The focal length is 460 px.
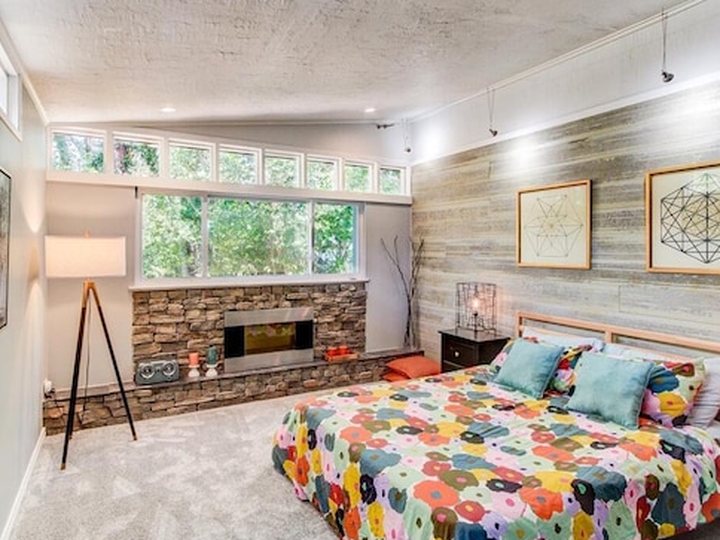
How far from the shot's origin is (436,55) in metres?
3.53

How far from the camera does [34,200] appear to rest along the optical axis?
3.32 metres

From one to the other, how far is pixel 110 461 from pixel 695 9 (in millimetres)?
5162

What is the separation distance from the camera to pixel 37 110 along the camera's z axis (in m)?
3.38

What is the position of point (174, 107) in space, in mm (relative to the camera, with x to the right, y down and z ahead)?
(-1650, -1442, 3953)

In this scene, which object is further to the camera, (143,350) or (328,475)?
(143,350)

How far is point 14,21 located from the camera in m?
2.21

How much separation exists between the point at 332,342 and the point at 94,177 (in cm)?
307

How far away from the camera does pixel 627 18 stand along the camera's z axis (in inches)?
127

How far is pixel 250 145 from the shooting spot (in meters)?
5.00

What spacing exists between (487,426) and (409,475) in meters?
0.78

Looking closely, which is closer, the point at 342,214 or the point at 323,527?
the point at 323,527

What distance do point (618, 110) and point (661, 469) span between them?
101 inches

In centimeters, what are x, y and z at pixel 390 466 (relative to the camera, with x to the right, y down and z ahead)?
(14, 96, 227)

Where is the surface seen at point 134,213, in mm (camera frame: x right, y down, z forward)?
(-2206, -554, 4357)

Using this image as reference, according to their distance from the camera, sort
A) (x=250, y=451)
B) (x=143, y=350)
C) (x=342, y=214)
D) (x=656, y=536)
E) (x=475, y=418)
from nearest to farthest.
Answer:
1. (x=656, y=536)
2. (x=475, y=418)
3. (x=250, y=451)
4. (x=143, y=350)
5. (x=342, y=214)

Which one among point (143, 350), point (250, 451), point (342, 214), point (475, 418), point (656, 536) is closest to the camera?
point (656, 536)

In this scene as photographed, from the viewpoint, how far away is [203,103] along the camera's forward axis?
12.8ft

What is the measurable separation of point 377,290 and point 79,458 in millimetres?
3546

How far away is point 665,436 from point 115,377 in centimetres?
440

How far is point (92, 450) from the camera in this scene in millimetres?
3556

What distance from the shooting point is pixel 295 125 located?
5.27 m
